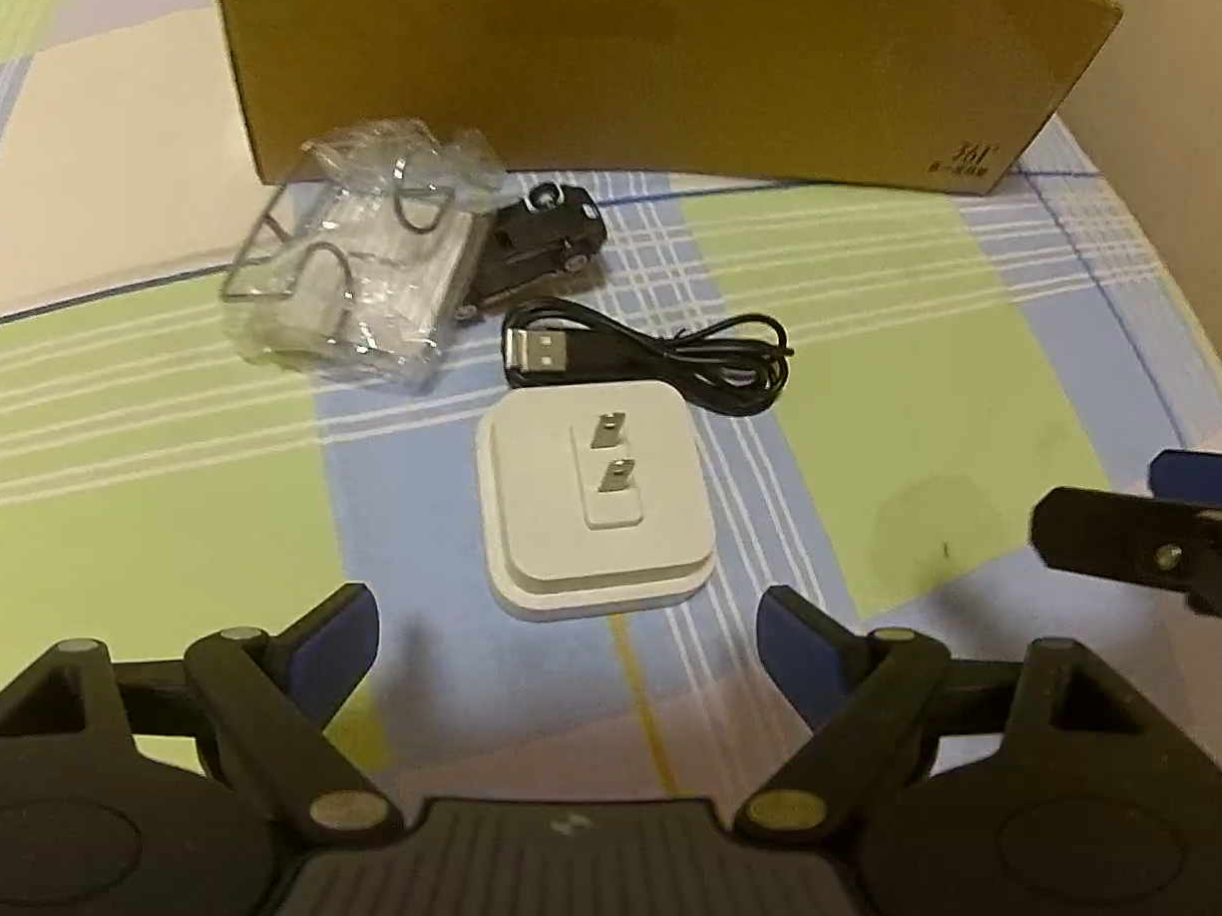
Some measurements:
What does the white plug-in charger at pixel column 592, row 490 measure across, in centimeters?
6.0 centimeters

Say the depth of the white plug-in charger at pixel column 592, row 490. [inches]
7.6 inches

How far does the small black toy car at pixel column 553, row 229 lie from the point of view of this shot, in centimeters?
24.0 centimeters

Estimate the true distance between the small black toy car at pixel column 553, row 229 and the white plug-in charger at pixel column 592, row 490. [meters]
0.094 meters

